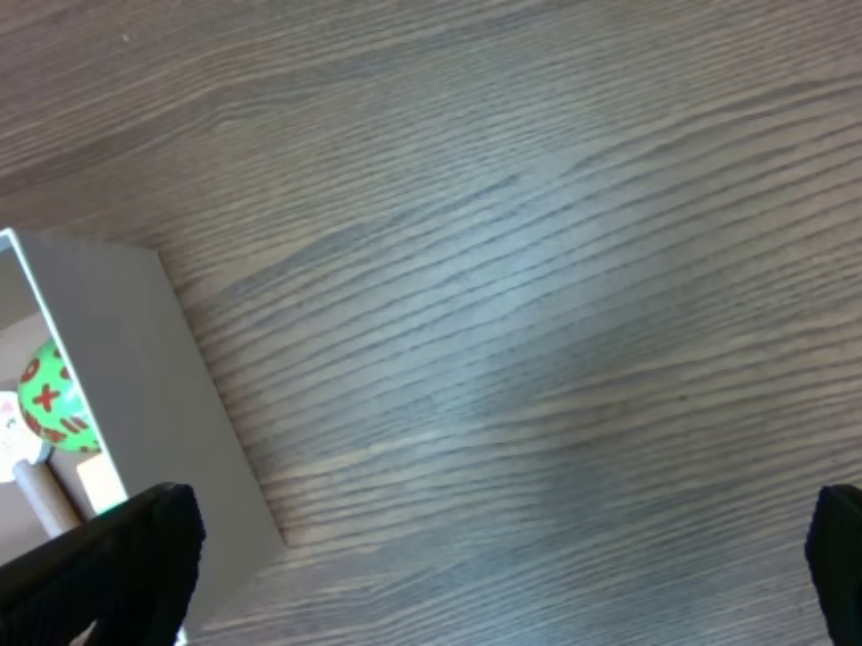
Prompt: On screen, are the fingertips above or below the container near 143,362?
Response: below

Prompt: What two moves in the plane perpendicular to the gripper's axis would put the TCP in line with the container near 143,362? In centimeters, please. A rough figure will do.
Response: left: 17, then down: 9

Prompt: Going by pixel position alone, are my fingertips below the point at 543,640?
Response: no

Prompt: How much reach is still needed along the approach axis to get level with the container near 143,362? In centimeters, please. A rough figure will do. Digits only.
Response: 19

